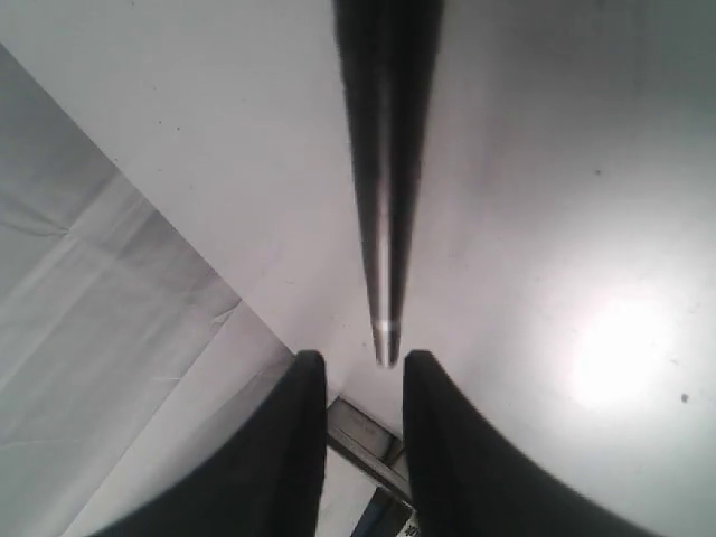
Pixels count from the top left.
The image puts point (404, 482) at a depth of 74.8 cm.
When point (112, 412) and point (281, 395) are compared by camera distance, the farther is point (112, 412).
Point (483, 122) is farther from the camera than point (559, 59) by 2.2 cm.
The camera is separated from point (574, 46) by 7.8 cm.
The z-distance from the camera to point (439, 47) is 9.4 cm.
